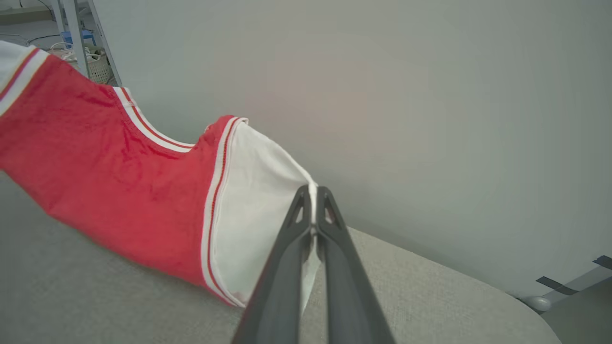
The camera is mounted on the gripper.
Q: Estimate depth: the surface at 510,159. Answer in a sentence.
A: From where the picture was taken, the surface at 510,159 is about 0.328 metres away.
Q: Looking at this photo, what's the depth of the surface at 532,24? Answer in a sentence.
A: The surface at 532,24 appears at a camera distance of 0.236 metres.
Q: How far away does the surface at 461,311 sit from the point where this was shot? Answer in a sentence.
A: The distance between the lens and the surface at 461,311 is 0.271 metres.
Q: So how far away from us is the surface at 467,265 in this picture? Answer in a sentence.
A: The camera is separated from the surface at 467,265 by 0.477 metres.
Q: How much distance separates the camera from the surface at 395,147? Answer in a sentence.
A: The camera sees the surface at 395,147 at a depth of 0.402 metres.
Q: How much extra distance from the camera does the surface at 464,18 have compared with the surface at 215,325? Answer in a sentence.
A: Behind the surface at 215,325, at a greater camera distance, sits the surface at 464,18, by 0.048 metres.
